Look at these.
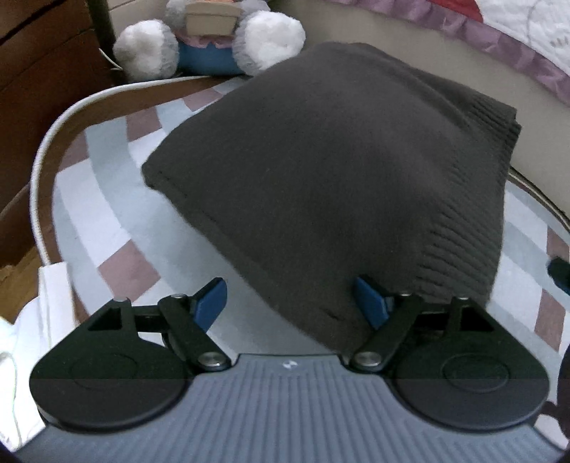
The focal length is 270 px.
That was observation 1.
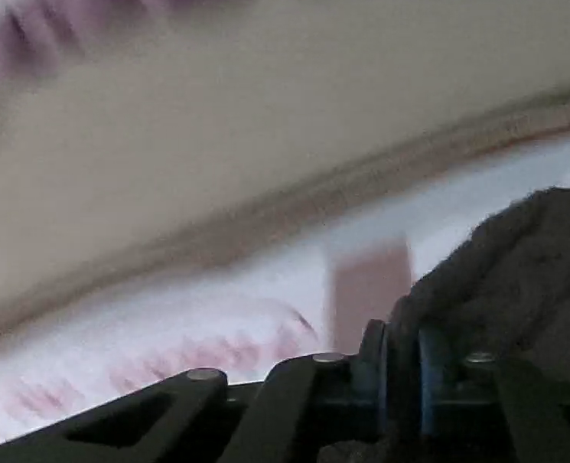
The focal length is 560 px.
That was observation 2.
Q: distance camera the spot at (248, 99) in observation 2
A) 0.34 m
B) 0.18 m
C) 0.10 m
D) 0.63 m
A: A
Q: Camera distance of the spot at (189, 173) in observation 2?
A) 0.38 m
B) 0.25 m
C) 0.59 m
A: A
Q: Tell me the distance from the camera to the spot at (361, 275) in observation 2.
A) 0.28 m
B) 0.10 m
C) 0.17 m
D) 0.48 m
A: A
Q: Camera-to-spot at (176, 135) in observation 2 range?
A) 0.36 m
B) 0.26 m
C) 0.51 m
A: A
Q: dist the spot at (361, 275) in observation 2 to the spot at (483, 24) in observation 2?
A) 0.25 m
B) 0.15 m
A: B
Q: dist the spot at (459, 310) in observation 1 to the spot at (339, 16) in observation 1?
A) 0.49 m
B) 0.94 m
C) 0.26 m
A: A
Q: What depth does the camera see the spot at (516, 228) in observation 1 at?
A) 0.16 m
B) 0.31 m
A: B
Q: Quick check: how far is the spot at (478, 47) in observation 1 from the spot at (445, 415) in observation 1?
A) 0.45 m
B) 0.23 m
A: A
